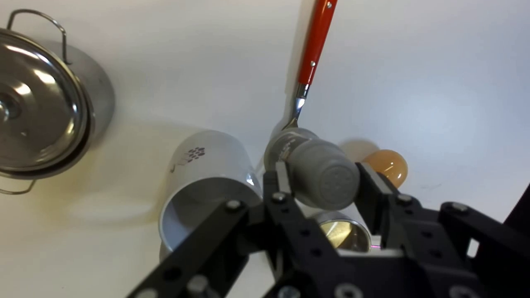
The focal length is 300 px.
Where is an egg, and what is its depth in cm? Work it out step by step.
Pixel: (385, 160)
Edge pixels: (374, 152), (406, 177)
Size in pixels = sqrt((406 - 374)^2 + (177 - 152)^2) = 41 px
True size: about 4.1 cm
Depth = focal length * true size / size in pixels = 300 * 4.1 / 41 = 30.0 cm
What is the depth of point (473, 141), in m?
0.357
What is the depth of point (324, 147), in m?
0.164
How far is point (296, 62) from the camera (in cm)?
28.9
